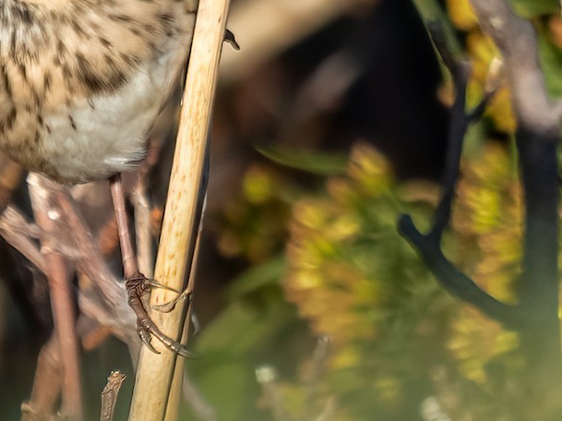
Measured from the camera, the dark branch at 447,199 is 38.3 centimetres away.
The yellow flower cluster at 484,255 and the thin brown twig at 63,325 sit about 9.7 centimetres from each other.
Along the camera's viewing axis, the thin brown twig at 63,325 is 37.1 centimetres out.
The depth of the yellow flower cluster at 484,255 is 40.8 centimetres.
